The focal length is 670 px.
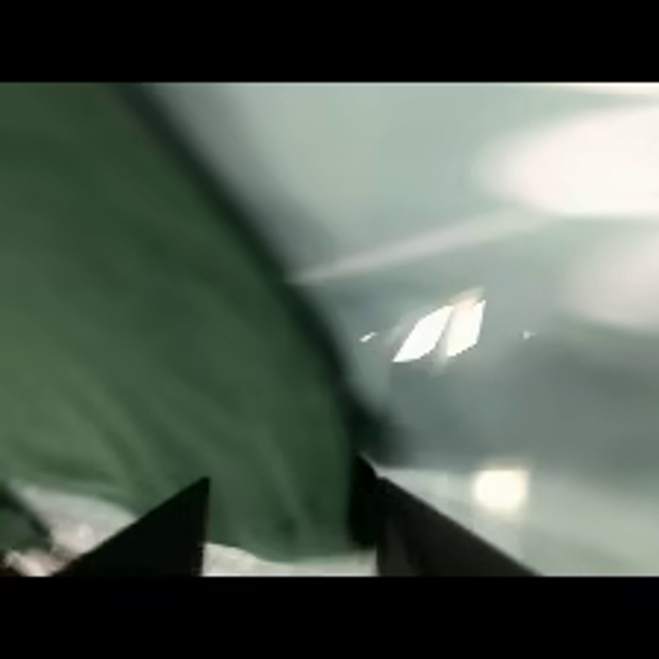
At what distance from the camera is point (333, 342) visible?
0.527 ft

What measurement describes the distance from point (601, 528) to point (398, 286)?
76 mm

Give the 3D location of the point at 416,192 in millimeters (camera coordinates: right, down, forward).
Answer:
(23, -30, 118)

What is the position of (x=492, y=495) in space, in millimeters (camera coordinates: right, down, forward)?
(52, 33, 171)

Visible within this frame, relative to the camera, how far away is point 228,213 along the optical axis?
0.149 m

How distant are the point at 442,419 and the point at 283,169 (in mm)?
70

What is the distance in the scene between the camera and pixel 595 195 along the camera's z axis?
3.98 inches

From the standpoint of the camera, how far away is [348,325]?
0.154 m

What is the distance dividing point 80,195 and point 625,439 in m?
0.134

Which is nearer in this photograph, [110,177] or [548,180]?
[548,180]

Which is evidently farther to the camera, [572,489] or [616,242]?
[572,489]

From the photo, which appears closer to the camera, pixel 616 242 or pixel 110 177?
pixel 616 242

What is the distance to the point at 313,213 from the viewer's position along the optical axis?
0.135 metres

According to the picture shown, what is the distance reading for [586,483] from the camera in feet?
0.487

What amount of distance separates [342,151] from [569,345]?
0.054 metres

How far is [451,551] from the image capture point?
0.142 m

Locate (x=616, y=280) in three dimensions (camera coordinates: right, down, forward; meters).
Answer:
(0.053, -0.014, 0.109)

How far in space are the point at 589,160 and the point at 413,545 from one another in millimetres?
91

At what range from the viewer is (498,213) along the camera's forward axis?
0.112 metres

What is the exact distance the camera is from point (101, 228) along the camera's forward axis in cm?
17.0

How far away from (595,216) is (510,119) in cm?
2.0
